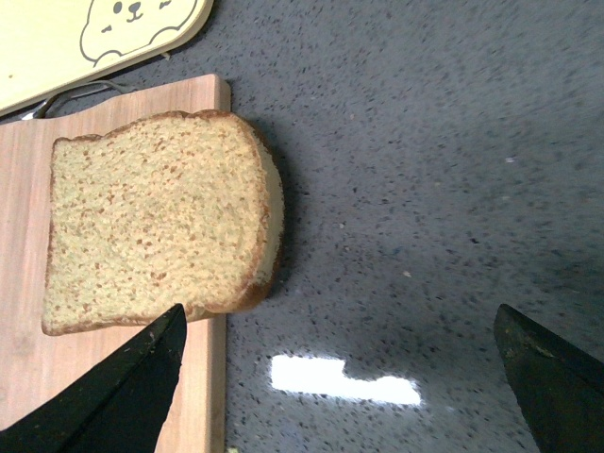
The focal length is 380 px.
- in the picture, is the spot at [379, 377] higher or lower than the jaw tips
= lower
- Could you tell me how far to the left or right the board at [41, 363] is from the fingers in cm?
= left: 16.3
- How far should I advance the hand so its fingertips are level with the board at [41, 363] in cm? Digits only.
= 7.5
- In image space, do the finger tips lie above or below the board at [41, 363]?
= above
